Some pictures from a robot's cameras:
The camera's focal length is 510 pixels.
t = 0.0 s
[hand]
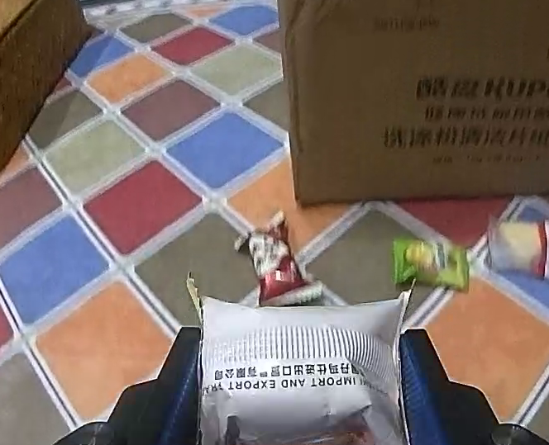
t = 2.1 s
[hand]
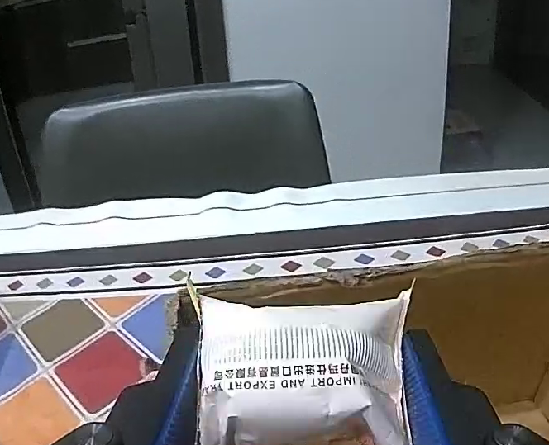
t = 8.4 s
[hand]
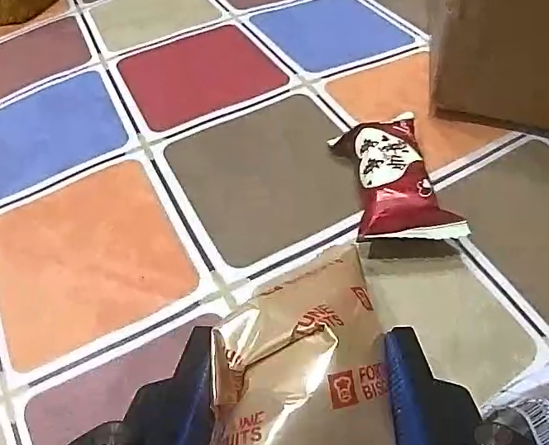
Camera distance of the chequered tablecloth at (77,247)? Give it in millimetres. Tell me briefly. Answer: About 165mm.
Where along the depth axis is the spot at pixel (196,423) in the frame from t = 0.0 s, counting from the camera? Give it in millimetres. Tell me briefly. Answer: Close to 94mm.
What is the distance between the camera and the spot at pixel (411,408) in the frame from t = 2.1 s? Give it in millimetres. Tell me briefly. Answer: 92mm.
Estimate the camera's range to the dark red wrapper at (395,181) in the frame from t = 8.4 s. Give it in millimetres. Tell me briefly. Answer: About 153mm from the camera.
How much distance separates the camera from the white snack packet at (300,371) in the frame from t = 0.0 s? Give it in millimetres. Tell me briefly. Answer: I'd estimate 98mm.
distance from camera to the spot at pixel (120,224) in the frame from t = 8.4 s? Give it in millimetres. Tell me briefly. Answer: Estimated at 170mm.
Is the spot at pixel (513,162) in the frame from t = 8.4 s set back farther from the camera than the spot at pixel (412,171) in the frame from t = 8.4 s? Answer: Yes
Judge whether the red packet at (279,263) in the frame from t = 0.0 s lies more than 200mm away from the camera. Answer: Yes
